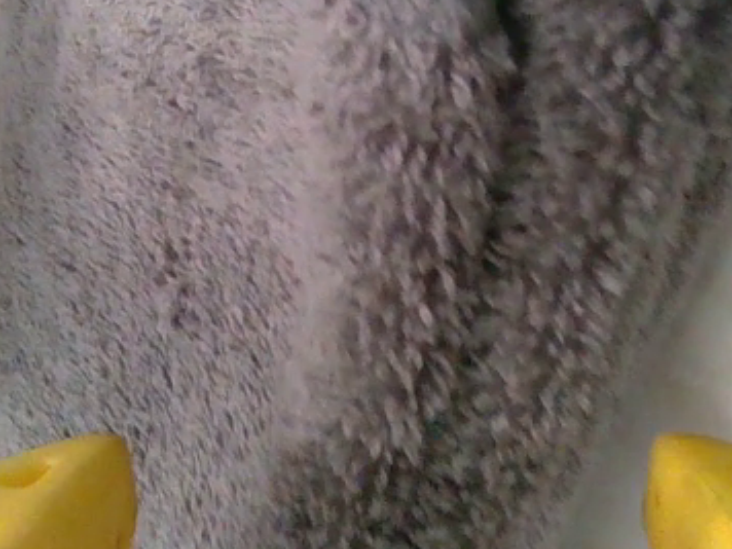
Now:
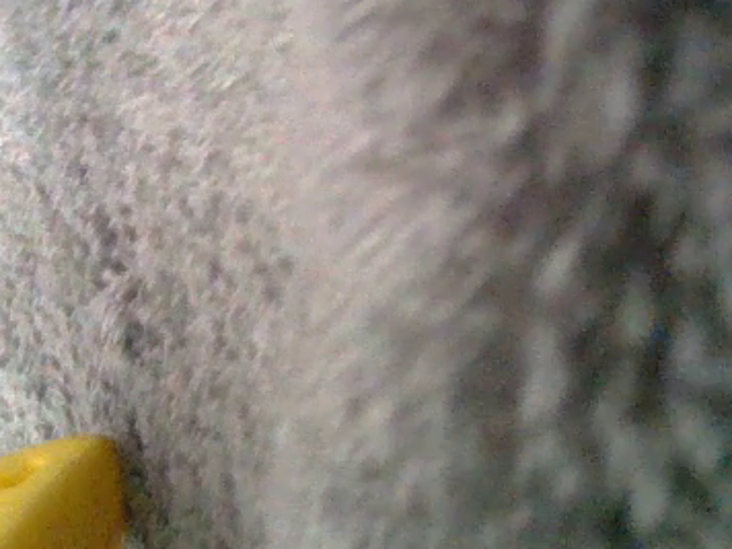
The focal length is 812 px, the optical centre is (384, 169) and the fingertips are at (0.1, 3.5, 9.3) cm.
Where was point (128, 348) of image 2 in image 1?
[174, 321]
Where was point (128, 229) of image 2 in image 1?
[187, 253]
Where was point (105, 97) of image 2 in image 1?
[183, 176]
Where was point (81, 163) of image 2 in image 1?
[160, 210]
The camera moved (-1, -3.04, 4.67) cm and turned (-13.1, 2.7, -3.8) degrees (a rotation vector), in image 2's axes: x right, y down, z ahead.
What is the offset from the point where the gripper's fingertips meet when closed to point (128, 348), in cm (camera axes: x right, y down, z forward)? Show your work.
Same point in image 1: (174, 321)
Lens distortion: small
Without the rotation = (174, 321) rotated by (13.1, -2.7, 3.8) degrees = (132, 119)
Parallax in y = 119 - 348 = -229 px
Pixels from centre = 119 - 169 = -50 px
Depth = (focal length · move down - pixels from centre · move ahead) / parallax = (812 · (-3.04) - (-50) · 4.67) / (-229) = (-2468.48 - (-233.5)) / (-229) = -2234.98 / (-229) = 9.8 cm
Right of the camera = (x - centre x) · depth / focal length = (128 - 384) · 9.8 / 812 = -3.1 cm
Down from the camera = (y - centre y) · depth / focal length = (348 - 169) · 9.8 / 812 = 2.2 cm
Offset = (right, down, depth) - fingertips = (-3.1, 2.2, 9.8) - (0.1, 3.5, 9.3) = (-3.2, -1.3, 0.5) cm
Between the fingers? maybe
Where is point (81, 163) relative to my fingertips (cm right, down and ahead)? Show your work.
Same point in image 1: (160, 210)
Lens distortion: small
Without the rotation = (160, 210) rotated by (13.1, -2.7, 3.8) degrees = (118, 5)
Parallax in y = 5 - 163 = -158 px
Pixels from centre = 5 - 169 = -164 px
Depth = (focal length · move down - pixels from centre · move ahead) / parallax = (812 · (-3.04) - (-164) · 4.67) / (-158) = (-2468.48 - (-765.88)) / (-158) = -1702.6 / (-158) = 10.8 cm
Right of the camera = (x - centre x) · depth / focal length = (81 - 384) · 10.8 / 812 = -4.0 cm
Down from the camera = (y - centre y) · depth / focal length = (163 - 169) · 10.8 / 812 = -0.1 cm
Offset = (right, down, depth) - fingertips = (-4.0, -0.1, 10.8) - (0.1, 3.5, 9.3) = (-4.1, -3.6, 1.5) cm
Between the fingers? no
